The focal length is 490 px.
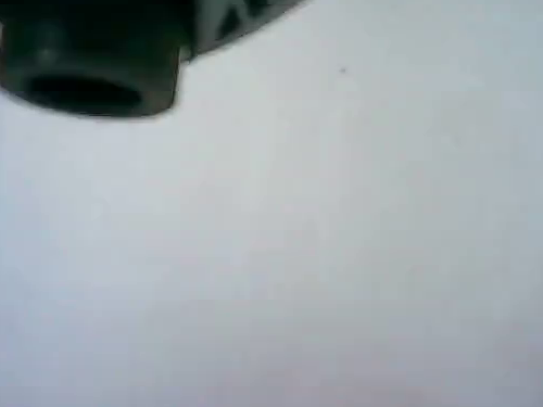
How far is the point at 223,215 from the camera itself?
0.841ft

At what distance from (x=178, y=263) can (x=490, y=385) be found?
0.173m

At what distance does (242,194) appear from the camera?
0.255m

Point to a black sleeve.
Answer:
(84, 71)

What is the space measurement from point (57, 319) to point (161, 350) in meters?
0.058

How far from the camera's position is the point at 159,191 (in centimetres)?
25.9

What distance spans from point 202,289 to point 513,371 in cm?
16.5

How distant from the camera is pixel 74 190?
263 millimetres

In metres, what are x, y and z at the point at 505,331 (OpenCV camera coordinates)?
(0.119, 0.065, 0.246)

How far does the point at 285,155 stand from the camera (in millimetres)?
252

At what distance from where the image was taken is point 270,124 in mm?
251

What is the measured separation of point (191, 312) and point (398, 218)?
0.118m

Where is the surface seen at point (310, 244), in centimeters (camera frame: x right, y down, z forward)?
(2.0, 2.1, 25.3)

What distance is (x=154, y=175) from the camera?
0.848 ft

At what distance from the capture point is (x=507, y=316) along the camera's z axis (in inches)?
9.66
